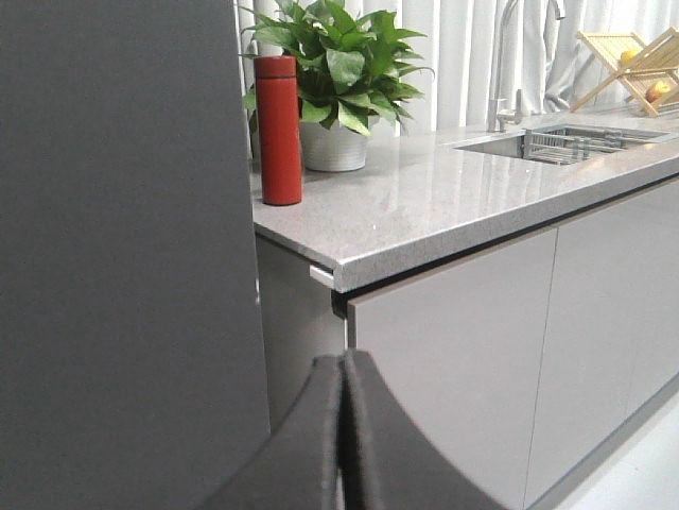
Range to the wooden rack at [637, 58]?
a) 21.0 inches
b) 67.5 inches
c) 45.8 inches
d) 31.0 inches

b

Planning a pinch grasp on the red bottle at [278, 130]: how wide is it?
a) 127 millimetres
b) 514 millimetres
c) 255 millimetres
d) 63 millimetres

d

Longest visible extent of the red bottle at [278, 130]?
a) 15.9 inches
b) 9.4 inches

b

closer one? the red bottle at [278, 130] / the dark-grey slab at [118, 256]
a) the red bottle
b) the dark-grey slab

b

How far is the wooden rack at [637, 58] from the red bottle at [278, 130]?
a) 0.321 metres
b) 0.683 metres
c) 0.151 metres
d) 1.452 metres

d

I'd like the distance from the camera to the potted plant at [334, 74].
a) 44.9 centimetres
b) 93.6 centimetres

b

